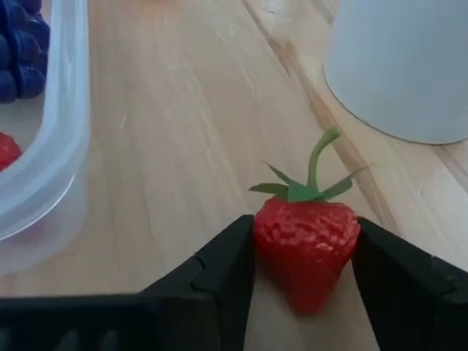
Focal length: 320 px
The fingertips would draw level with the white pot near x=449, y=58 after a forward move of 0.025 m.
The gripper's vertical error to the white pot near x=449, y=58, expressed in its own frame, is 0.058 m up.
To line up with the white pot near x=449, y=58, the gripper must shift right.
